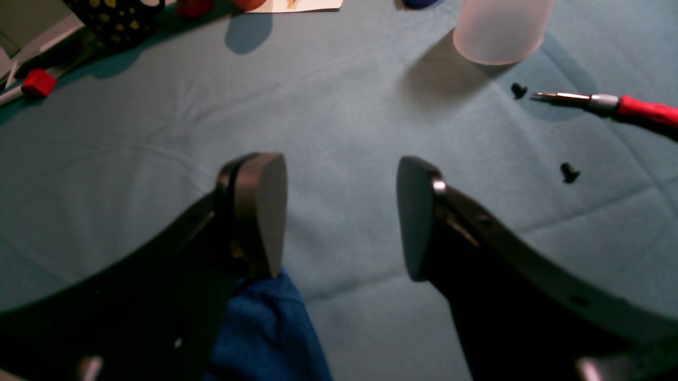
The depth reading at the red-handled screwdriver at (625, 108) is 23.5 cm.
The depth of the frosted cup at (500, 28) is 25.8 cm.
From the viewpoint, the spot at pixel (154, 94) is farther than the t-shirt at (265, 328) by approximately 14.4 cm.
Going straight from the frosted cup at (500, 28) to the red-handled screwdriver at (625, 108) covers 12.1 cm.
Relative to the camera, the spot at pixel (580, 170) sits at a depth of 22.9 cm.
